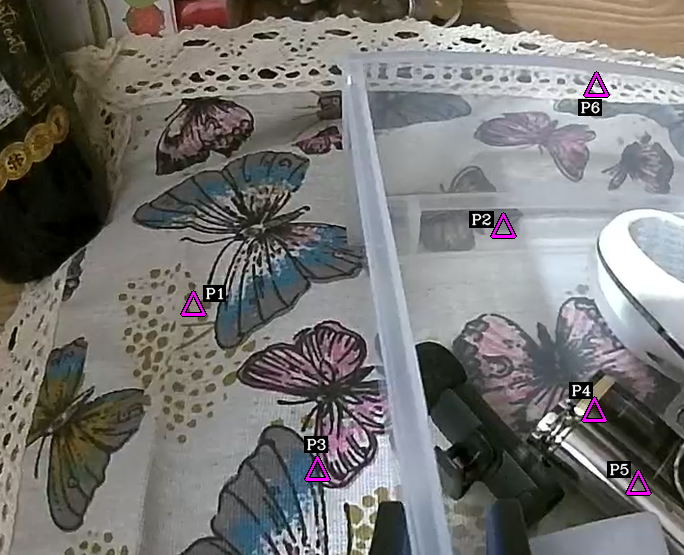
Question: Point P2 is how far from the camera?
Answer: From the viewpoint of this photo, point P2 is 22.8 centimetres away.

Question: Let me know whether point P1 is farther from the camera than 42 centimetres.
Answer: No

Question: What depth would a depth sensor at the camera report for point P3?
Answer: From where the picture was taken, point P3 is about 16.3 centimetres away.

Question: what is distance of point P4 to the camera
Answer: Point P4 lies at roughly 15.2 centimetres from the camera.

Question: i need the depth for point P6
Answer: The z-distance from the camera to point P6 is 17.6 centimetres.

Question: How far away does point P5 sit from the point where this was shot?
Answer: From the viewpoint of this photo, point P5 is 13.3 centimetres away.

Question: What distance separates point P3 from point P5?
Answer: Going straight from point P3 to point P5 covers 8.9 centimetres.

